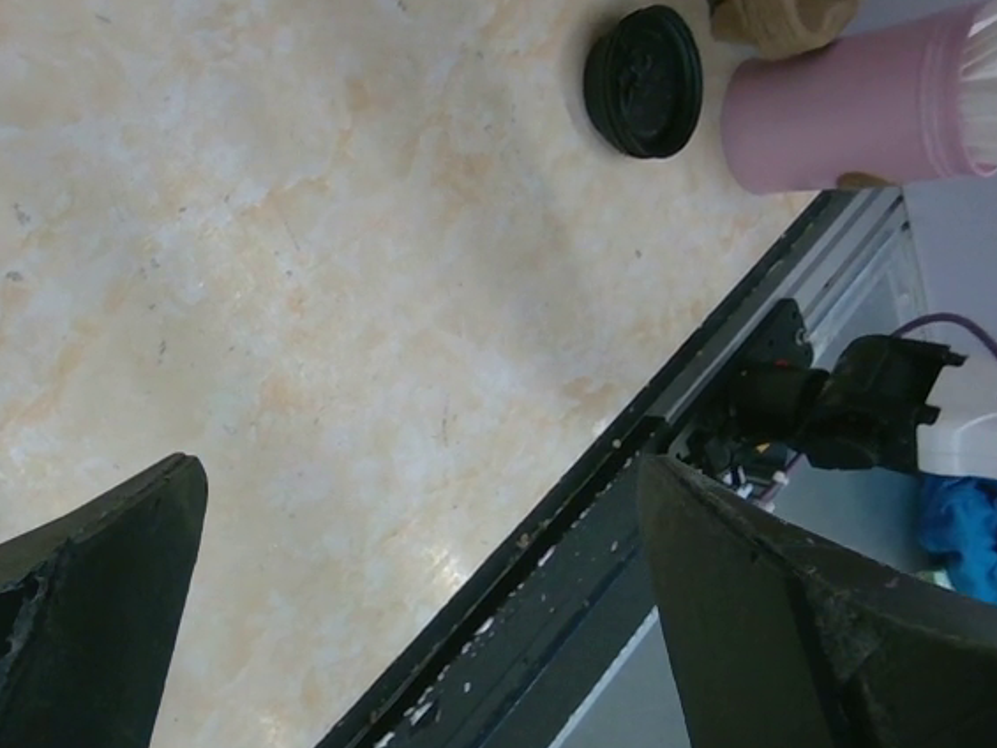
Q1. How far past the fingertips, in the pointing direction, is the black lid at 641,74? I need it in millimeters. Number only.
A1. 381

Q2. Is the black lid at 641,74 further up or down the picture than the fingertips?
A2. up

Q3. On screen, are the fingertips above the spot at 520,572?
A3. yes

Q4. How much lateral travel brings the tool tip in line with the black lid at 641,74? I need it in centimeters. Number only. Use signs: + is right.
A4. 14.2

